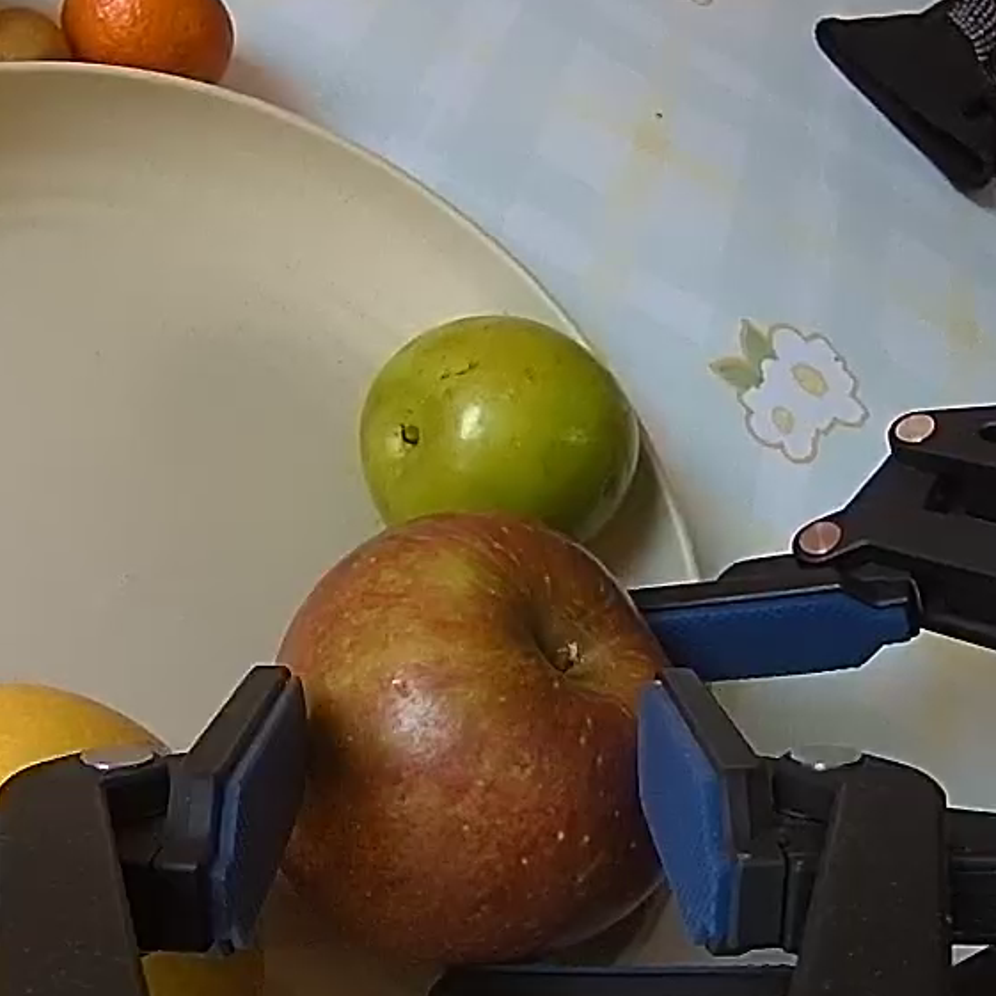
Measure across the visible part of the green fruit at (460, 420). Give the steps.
Physical span ≈ 4.7 cm
Edge pixels: (363, 413), (638, 434)
Span in the image = √((638 − 363)² + (434 − 413)²) = 276 px
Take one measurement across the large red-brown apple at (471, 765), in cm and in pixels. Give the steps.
Physical span ≈ 6.0 cm
Edge pixels: (471, 515), (471, 961)
Span in the image = 961 − 515 = 446 px
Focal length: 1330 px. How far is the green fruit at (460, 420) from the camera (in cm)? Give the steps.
Depth = focal length × physical span ÷ span in the image = 1330 × 4.7 ÷ 276 = 22.6 cm
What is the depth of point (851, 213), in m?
0.379
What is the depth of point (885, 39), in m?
0.425
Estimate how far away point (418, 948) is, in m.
0.160
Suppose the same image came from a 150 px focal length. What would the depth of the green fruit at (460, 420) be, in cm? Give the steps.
Depth = focal length × physical span ÷ span in the image = 150 × 4.7 ÷ 276 = 2.6 cm
